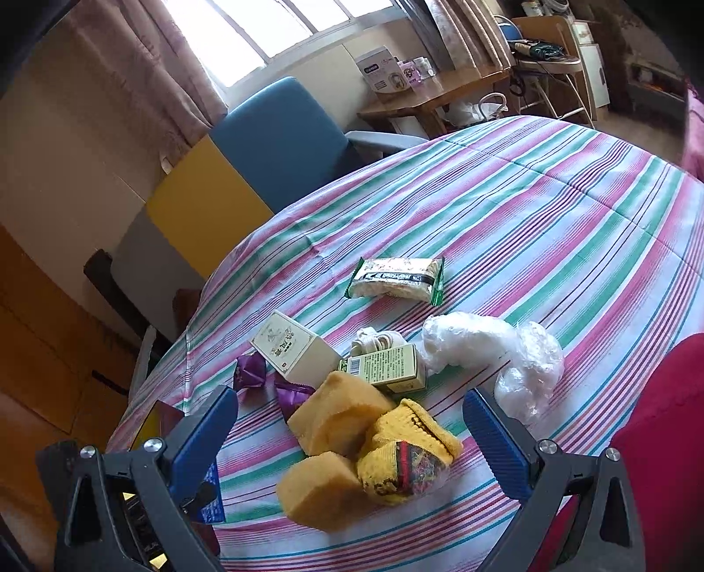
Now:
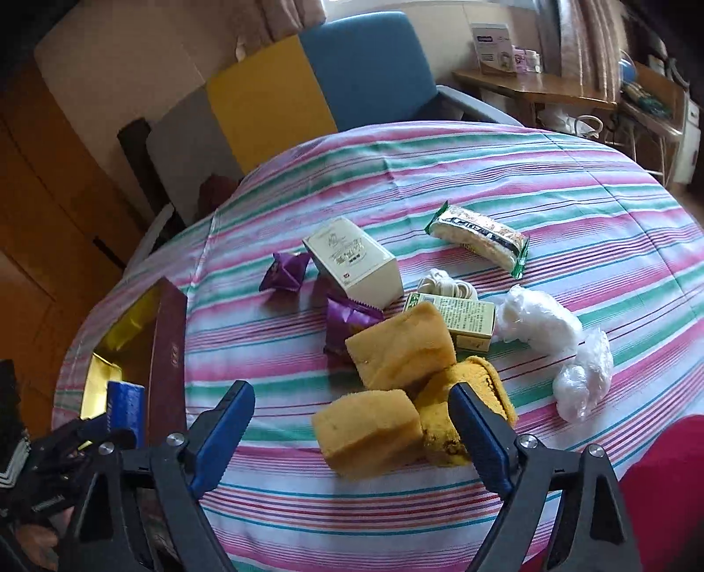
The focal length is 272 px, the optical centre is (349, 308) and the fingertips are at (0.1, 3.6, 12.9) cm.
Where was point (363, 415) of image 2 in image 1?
[304, 478]
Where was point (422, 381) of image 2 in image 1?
[360, 436]
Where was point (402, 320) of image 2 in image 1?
[319, 394]
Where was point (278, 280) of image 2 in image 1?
[244, 381]
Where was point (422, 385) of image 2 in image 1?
[362, 439]
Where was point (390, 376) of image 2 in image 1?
[325, 442]
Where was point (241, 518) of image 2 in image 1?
out of view
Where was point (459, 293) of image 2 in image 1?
[381, 346]
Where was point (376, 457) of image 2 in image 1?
[330, 508]
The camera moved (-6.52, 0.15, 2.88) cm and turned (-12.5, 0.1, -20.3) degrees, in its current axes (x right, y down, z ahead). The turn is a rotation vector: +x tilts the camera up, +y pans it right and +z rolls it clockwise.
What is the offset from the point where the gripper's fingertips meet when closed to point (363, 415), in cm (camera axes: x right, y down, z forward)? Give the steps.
Match in image 1: (304, 478)
Lens distortion: too large to triangulate
Depth by eye ≈ 13.3 cm
Right of the camera ≈ 0.7 cm
Down from the camera ≈ 5.5 cm
Offset = (right, down, depth) - fingertips = (0.7, 5.5, 13.3) - (0.1, 3.6, 12.9) = (0.6, 1.9, 0.4) cm
Is that point where the fingertips would close? no
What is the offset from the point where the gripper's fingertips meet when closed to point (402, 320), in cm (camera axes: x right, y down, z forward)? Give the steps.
Match in image 1: (319, 394)
Lens distortion: small
Without the rotation = (319, 394) rotated by (12.5, -0.1, 20.3) degrees = (303, 318)
Parallax in x = 303 - 402 = -99 px
Pixels from centre = 303 - 349 = -46 px
Depth = (focal length · move right - pixels from centre · move ahead) / parallax = (272 · (-6.52) - (-46) · 2.88) / (-99) = (-1773.44 - (-132.48)) / (-99) = -1640.96 / (-99) = 16.6 cm
Right of the camera = (x - centre x) · depth / focal length = (402 - 349) · 16.6 / 272 = 3.2 cm
Down from the camera = (y - centre y) · depth / focal length = (320 - 308) · 16.6 / 272 = 0.7 cm
Offset = (right, down, depth) - fingertips = (3.2, 0.7, 16.6) - (0.1, 3.6, 12.9) = (3.1, -2.9, 3.7) cm
Is that point where the fingertips would close? no
